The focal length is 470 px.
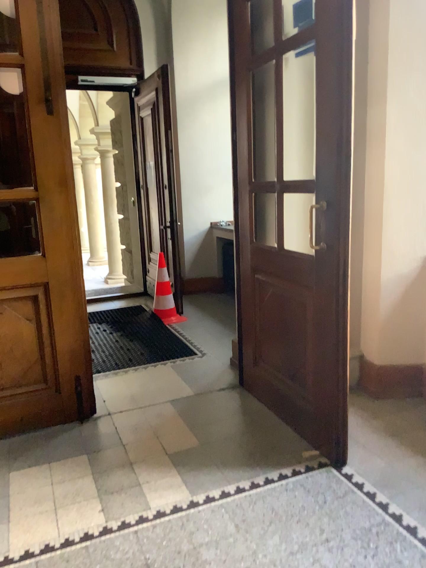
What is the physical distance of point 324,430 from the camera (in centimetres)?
251

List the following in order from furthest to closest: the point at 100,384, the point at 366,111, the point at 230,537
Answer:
the point at 100,384, the point at 366,111, the point at 230,537

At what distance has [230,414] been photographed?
2977 millimetres

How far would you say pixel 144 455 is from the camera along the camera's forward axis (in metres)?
2.56

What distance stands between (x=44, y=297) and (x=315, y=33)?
200 cm

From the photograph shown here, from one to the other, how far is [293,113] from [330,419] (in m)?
1.83

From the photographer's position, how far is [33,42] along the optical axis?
2.52 meters

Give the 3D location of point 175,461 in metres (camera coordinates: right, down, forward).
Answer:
(-0.19, 0.97, 2.48)

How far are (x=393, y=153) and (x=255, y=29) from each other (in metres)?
1.15

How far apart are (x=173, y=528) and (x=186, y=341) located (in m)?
2.44

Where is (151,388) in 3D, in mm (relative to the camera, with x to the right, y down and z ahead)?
(-447, 807, 3434)

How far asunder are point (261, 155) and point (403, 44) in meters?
1.03

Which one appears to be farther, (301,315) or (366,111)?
(366,111)

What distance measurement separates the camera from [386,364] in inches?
124

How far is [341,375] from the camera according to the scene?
7.77 ft

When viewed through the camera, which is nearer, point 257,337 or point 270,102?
point 270,102

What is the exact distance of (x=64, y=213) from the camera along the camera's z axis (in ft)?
9.06

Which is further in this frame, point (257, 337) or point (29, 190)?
point (257, 337)

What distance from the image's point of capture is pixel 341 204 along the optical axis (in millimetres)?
2158

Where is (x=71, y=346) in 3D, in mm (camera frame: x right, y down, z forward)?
(-867, 420, 2893)

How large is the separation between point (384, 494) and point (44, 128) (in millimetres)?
2543

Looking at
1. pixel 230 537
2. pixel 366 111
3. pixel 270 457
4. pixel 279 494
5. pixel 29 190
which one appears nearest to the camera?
pixel 230 537

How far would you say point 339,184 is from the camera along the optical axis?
2.17 m
